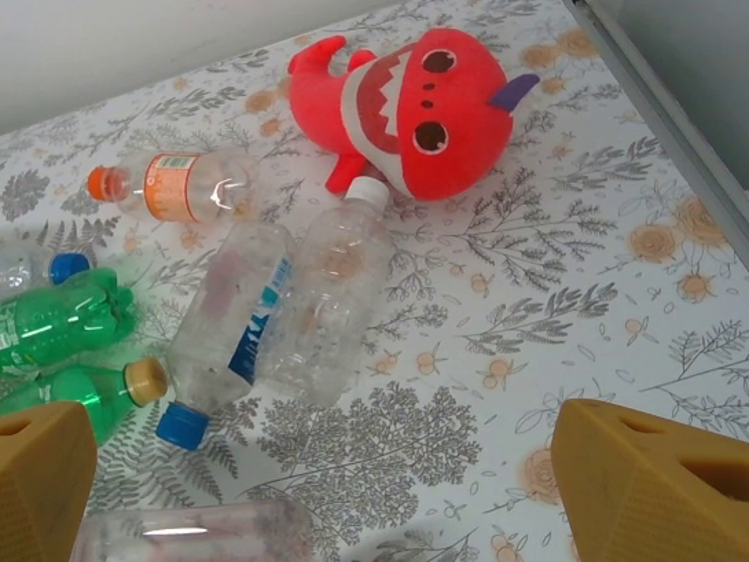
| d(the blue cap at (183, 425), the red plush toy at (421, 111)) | 25.9 cm. |
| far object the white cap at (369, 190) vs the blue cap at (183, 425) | The white cap. |
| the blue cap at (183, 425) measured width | 2.8 cm. |
